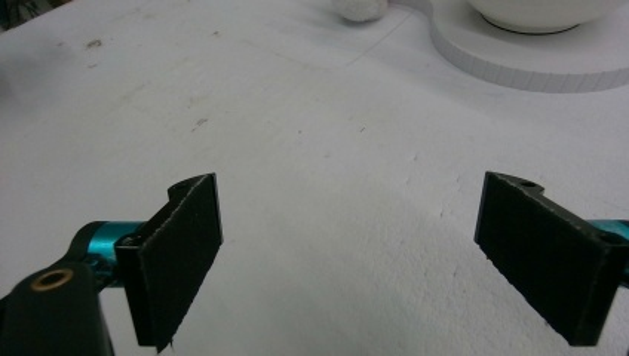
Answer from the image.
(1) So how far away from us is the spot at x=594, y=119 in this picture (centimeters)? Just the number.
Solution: 19.6
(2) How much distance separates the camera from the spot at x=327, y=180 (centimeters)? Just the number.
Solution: 19.6
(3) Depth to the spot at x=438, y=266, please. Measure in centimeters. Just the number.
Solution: 15.3
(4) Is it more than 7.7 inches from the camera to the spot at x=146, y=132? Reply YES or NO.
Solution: YES
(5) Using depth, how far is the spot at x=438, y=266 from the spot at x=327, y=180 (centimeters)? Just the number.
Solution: 7.8
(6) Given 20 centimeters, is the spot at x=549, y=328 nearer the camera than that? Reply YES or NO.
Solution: YES
